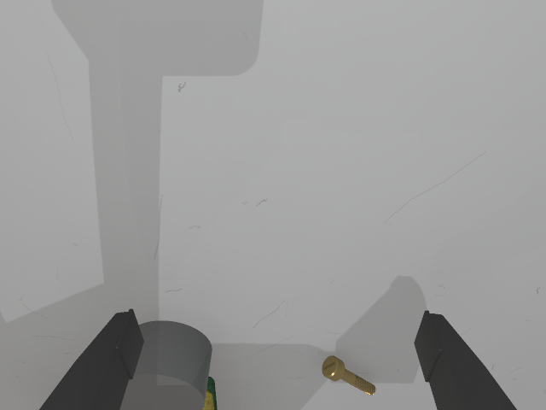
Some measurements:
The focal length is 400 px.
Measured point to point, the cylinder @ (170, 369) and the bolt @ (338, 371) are seven centimetres apart.
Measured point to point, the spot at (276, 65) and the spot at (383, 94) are three centimetres apart.
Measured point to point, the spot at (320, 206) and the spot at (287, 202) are one centimetre apart.
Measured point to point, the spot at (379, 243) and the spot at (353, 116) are five centimetres apart.
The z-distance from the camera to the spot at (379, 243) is fourteen centimetres.
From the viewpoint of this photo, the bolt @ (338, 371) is seventeen centimetres away.
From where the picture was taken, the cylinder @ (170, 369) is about fifteen centimetres away.
